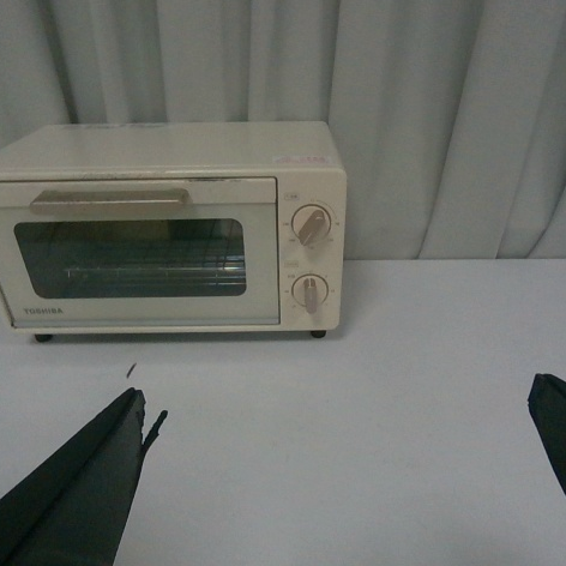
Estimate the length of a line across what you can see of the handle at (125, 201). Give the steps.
Physical size ≈ 13.2 cm
Edges: (30, 203), (186, 200)
Size in pixels = √((186 − 30)² + (203 − 200)²) = 156 px
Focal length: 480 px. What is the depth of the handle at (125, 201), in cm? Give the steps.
Depth = focal length × physical size ÷ size in pixels = 480 × 13.2 ÷ 156 = 40.6 cm
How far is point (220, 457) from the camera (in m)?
0.399
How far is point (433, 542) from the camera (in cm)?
33.6
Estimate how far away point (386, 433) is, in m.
0.422
